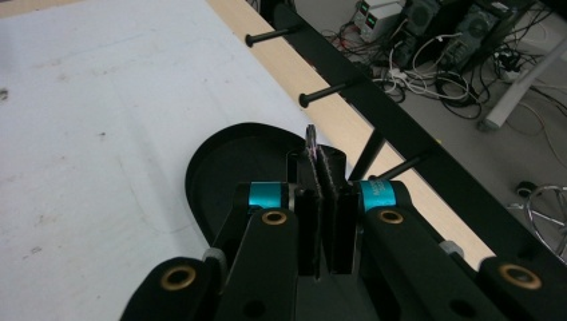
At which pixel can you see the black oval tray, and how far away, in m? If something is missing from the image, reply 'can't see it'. x=221, y=174, 0.35 m
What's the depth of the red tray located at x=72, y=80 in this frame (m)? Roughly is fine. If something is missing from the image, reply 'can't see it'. can't see it
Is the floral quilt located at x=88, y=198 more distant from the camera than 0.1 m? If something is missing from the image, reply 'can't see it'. can't see it
